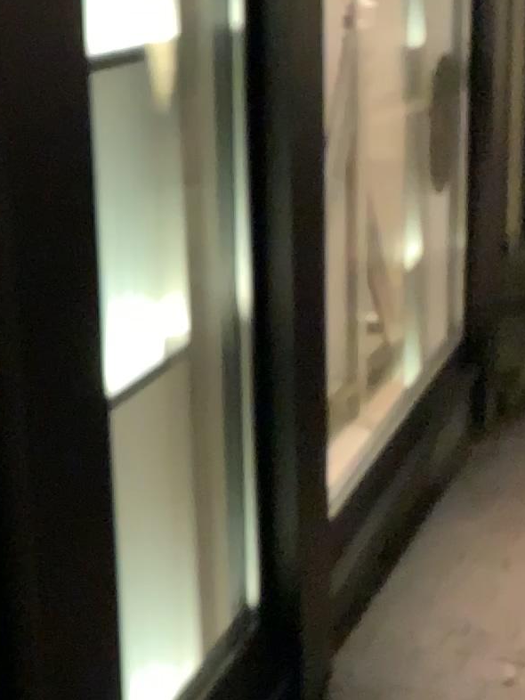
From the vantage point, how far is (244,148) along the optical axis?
2.54m

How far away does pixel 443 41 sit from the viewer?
14.6ft

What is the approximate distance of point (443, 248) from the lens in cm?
465

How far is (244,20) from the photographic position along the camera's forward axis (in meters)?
2.46

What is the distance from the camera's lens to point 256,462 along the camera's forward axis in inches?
106

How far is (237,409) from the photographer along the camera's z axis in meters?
2.66

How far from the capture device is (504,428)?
4.74m

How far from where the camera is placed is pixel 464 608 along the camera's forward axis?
3342mm
